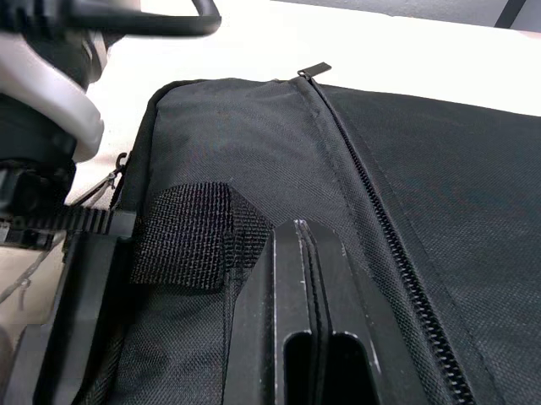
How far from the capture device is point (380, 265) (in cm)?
9.6

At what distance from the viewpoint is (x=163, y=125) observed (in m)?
0.175

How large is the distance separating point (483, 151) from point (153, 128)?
6.68 inches

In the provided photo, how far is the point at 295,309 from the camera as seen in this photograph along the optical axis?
0.061 metres

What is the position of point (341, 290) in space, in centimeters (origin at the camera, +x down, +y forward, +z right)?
(1.8, 6.5, 1.4)

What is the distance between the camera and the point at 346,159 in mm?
137

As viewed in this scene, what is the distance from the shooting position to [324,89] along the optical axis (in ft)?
0.628

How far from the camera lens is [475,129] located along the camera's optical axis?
0.584 ft

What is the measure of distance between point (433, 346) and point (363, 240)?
1.43 inches

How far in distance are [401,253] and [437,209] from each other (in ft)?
0.116

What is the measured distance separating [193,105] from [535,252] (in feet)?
0.551

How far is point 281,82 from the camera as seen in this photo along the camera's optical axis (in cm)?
20.7

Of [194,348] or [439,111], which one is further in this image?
[439,111]

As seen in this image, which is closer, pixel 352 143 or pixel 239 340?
pixel 239 340

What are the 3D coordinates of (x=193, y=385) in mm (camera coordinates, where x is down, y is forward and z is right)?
(48, 85, -20)

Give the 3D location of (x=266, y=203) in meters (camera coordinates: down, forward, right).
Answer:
(0.001, 0.121, -0.001)

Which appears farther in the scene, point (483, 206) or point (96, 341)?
point (483, 206)

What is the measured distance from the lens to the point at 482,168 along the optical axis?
0.147 m

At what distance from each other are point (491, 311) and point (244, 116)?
13.3cm

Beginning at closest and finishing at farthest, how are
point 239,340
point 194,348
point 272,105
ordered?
point 239,340
point 194,348
point 272,105

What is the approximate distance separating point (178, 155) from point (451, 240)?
0.375 feet

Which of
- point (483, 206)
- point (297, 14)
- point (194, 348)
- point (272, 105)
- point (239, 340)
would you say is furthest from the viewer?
point (297, 14)

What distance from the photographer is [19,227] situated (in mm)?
105
